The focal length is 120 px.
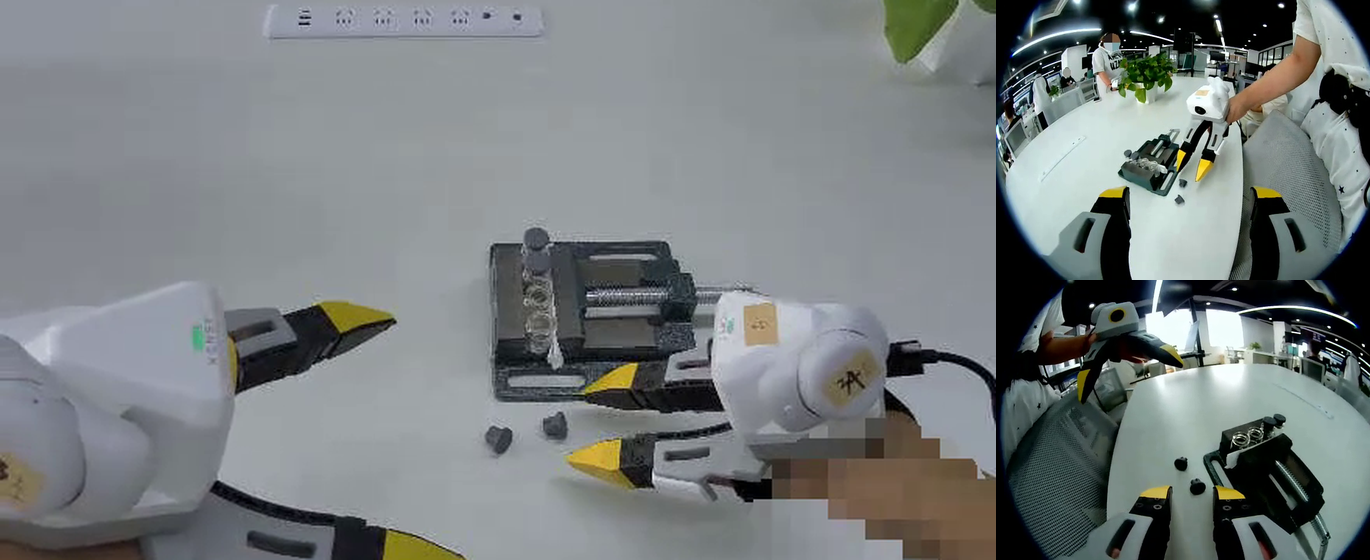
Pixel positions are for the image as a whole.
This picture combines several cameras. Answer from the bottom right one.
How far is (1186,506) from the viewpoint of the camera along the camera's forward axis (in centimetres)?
12.6

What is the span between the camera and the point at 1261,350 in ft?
10.441

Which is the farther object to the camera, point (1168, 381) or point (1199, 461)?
point (1168, 381)

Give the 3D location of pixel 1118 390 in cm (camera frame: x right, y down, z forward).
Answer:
(-85.4, -46.7, 128.0)

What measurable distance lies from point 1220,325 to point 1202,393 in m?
5.060

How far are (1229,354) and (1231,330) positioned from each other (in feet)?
4.446

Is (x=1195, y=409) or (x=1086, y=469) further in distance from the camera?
(x=1195, y=409)

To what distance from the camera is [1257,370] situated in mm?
609

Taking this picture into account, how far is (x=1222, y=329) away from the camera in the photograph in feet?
11.636

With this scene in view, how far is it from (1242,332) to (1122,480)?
5.832 m

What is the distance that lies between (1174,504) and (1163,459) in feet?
0.251

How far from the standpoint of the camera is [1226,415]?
0.263 metres

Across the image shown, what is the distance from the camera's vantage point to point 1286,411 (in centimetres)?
25.1

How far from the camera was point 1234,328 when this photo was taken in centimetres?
352.0

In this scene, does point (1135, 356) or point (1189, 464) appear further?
point (1135, 356)

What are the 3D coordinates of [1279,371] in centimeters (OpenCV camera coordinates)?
(62.1, -40.1, 62.7)

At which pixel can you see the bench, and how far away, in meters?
(1172, 411), 0.307 meters

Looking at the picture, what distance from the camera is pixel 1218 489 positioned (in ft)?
0.312
